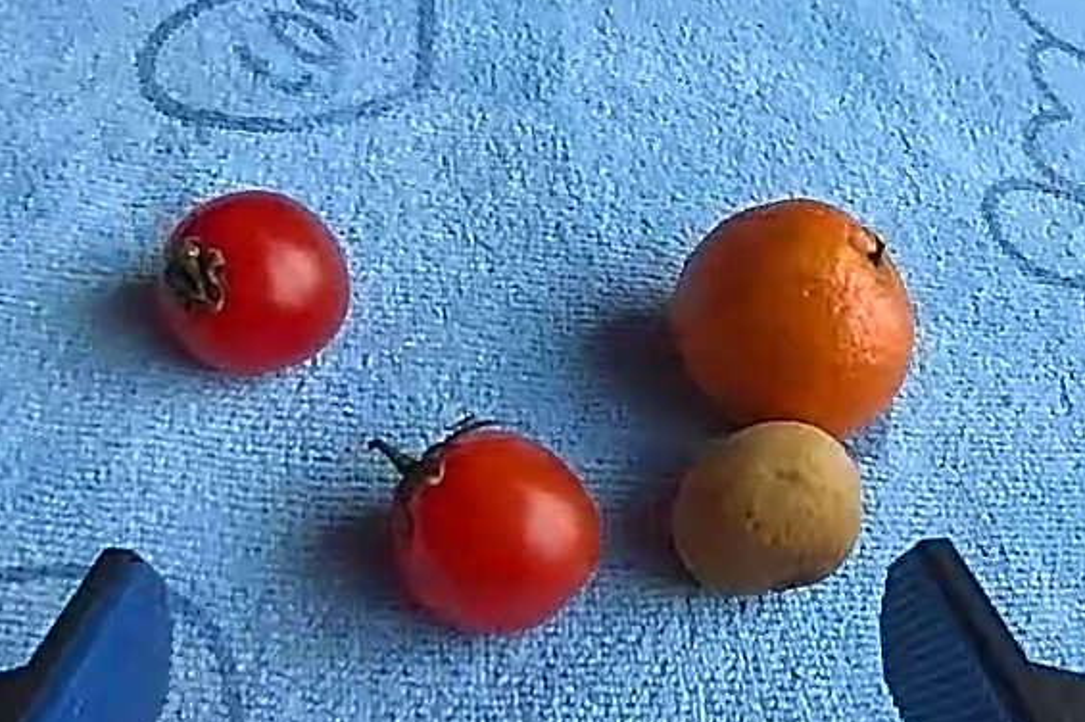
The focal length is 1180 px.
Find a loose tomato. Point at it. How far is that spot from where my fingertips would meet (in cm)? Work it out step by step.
Where the fingertips would meet: at (522, 557), depth ~ 13.1 cm
Loose tomato: at (496, 530), depth ~ 14.7 cm
Forward = object depth - fingertip depth = 14.7 - 13.1 = 1.6 cm
Right of the fingertips ~ -0.3 cm
Down from the fingertips ~ 0.1 cm
Total distance = sqrt(forward**2 + right**2 + down**2) = sqrt(1.6**2 + (-0.3)**2 + 0.1**2) = 1.6 cm
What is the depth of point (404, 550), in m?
0.15
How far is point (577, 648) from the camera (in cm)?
15.7
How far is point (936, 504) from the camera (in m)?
0.18
